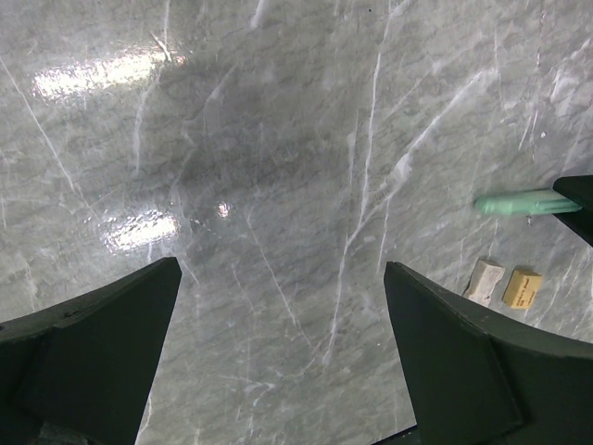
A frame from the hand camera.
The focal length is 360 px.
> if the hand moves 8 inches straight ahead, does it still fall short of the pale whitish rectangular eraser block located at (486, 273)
No.
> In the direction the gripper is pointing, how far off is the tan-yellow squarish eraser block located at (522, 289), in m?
Something like 0.075 metres.
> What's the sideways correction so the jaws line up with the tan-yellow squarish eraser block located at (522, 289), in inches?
I'd say 7.9 inches to the right.
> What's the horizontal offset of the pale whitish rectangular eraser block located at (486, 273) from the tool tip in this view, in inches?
Looks like 6.3 inches to the right.
